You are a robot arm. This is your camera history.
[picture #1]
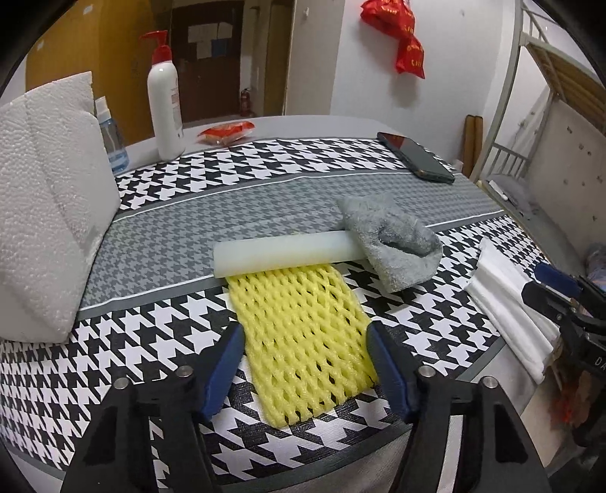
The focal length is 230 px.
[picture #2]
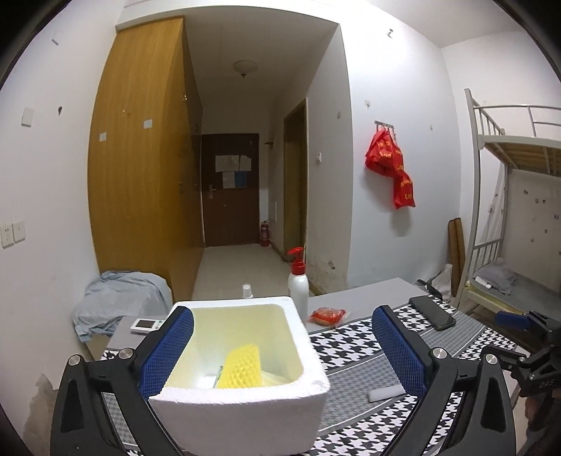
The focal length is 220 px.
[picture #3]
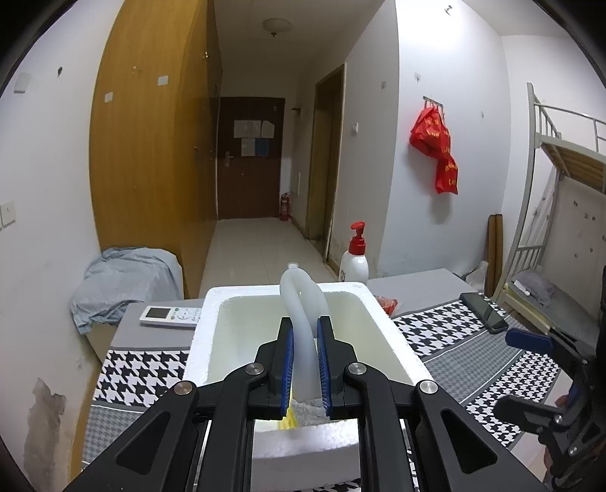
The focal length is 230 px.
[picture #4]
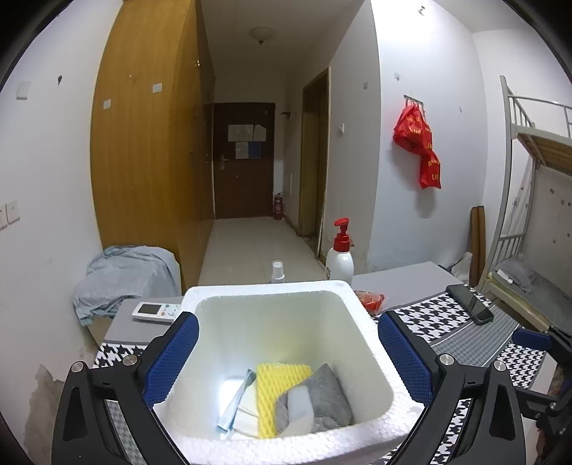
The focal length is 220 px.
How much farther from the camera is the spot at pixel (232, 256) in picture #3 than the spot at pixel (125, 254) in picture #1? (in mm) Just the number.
2288
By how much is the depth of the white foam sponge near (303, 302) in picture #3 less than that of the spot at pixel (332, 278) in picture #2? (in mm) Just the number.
1662
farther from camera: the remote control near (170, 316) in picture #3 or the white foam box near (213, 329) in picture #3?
remote control
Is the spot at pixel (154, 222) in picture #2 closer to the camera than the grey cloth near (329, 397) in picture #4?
no
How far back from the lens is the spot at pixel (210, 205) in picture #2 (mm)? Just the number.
3669
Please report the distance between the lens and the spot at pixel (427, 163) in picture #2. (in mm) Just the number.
1535
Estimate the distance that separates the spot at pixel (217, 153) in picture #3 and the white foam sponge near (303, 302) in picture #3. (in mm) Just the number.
3784
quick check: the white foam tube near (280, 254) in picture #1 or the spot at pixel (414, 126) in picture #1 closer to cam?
white foam tube near (280, 254) in picture #1
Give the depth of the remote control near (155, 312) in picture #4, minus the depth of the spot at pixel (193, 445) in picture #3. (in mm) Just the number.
324
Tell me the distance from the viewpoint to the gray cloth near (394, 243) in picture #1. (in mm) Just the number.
144
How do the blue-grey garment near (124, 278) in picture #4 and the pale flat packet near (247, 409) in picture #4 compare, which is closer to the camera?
pale flat packet
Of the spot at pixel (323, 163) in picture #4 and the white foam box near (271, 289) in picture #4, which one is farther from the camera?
spot at pixel (323, 163) in picture #4
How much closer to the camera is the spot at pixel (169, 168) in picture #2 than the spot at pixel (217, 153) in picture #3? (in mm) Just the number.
1835
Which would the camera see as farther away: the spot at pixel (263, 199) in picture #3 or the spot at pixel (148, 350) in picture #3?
spot at pixel (263, 199) in picture #3
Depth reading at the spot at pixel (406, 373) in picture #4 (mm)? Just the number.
73
